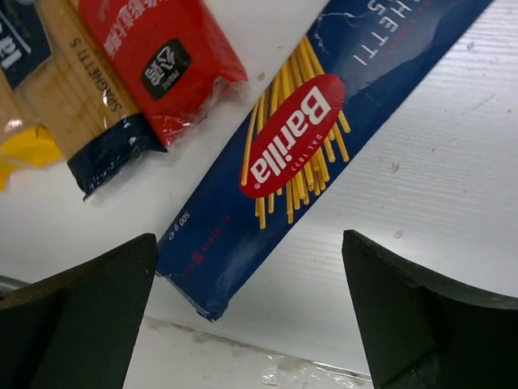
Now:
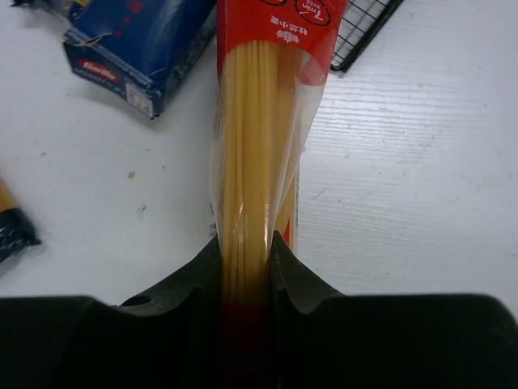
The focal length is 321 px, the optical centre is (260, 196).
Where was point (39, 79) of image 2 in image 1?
out of view
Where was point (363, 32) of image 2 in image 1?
out of view
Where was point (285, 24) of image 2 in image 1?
out of view
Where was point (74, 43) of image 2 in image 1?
out of view
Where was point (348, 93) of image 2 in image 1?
out of view
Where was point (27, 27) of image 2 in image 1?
out of view
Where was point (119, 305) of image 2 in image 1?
on the gripper
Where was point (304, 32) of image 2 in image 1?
out of view
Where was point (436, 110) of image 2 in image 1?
out of view
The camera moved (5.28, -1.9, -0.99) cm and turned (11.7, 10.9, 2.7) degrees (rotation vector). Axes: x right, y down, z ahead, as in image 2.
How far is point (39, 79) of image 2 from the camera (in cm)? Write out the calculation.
Same point in image 1: out of view, so can't triangulate
Depth by eye ≈ 24.0 cm
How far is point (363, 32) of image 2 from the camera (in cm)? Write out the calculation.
Same point in image 1: out of view, so can't triangulate
Depth by eye ≈ 23.3 cm
